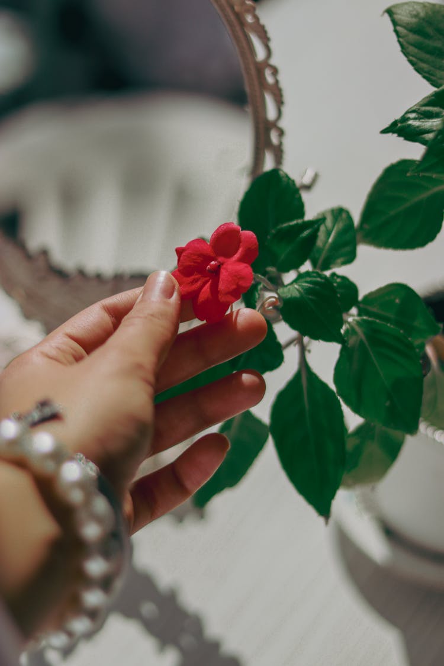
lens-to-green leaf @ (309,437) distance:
38 cm
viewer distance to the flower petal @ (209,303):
35 cm
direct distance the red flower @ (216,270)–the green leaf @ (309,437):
9 cm
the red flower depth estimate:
35 cm
